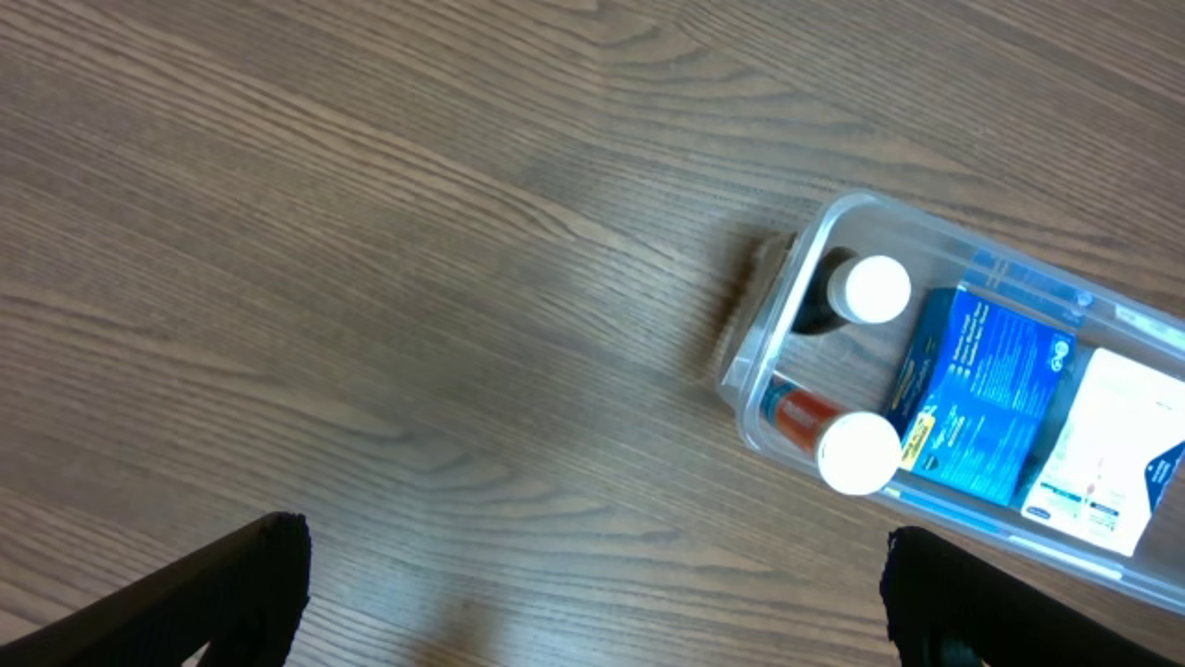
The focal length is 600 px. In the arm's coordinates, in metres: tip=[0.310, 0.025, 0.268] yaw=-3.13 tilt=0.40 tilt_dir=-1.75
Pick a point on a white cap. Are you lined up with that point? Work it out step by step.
White cap: pixel (871, 278)
Where the gripper would land: (557, 361)
Error right in the image ≈ 0.133 m
Error up in the image ≈ 0.048 m
Image right, in the arm's axes = (cos(yaw), sin(yaw)) = (cos(-3.13), sin(-3.13)) = (-1.000, -0.012)
Image up, in the arm's axes = (-sin(yaw), cos(yaw)) = (0.012, -1.000)
Move = error right · image right + error up · image up = 0.133 · (-1.000, -0.012) + 0.048 · (0.012, -1.000) = (-0.132, -0.050) m
Goal = tip + move = (0.310, 0.025) + (-0.132, -0.050) = (0.178, -0.025) m
Distance to move = √((-0.132)² + (-0.050)²) = 0.141 m
Lined up (within 0.02 m)? 0.141 ≥ 0.02, so no
